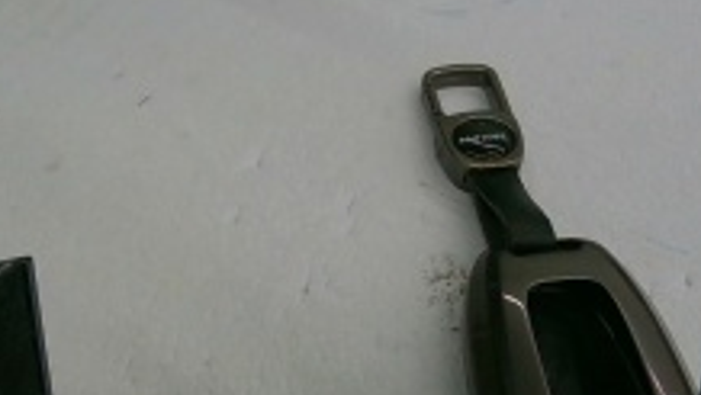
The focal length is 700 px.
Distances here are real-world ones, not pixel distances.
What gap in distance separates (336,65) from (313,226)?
0.060 metres

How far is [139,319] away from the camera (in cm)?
15.4

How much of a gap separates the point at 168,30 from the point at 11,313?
0.502ft

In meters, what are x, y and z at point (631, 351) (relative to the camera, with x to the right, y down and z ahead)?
(0.052, 0.029, 0.132)

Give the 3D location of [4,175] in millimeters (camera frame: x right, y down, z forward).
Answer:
(-93, -6, 182)

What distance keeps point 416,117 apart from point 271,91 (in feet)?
0.138

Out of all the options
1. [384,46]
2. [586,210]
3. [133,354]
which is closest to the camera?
[133,354]

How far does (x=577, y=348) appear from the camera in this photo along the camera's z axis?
138 mm

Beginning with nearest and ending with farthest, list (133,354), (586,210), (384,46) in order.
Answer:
1. (133,354)
2. (586,210)
3. (384,46)

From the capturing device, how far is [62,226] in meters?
0.171

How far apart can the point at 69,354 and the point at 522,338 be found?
0.096 m

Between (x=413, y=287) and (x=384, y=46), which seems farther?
(x=384, y=46)

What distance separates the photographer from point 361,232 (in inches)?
6.71

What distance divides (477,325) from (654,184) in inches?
2.81

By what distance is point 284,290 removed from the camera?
159 millimetres

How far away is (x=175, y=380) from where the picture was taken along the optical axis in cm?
14.5

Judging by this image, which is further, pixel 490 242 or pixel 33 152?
pixel 33 152

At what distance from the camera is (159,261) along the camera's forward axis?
0.538 feet

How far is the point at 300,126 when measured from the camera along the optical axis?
0.193m

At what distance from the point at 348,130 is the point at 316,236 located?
0.037m

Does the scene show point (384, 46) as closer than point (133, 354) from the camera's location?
No

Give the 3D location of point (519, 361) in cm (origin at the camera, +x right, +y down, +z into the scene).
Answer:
(3.1, 3.1, 13.0)

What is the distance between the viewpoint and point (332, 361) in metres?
0.148
